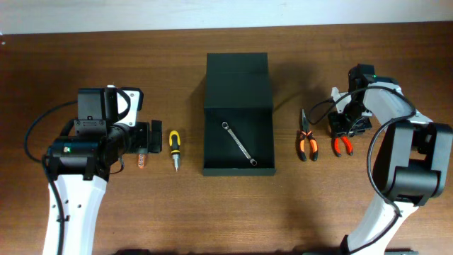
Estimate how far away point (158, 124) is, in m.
0.652
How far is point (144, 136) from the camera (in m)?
0.630
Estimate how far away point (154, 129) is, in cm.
65.4
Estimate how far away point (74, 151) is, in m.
0.453
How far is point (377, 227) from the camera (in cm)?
59.4
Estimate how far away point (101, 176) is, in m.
0.465
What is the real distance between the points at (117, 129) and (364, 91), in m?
0.513
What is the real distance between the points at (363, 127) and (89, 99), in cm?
67.7
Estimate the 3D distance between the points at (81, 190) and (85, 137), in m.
0.080
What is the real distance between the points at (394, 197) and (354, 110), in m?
0.295
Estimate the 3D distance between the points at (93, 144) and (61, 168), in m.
0.053
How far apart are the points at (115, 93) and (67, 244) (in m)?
0.245
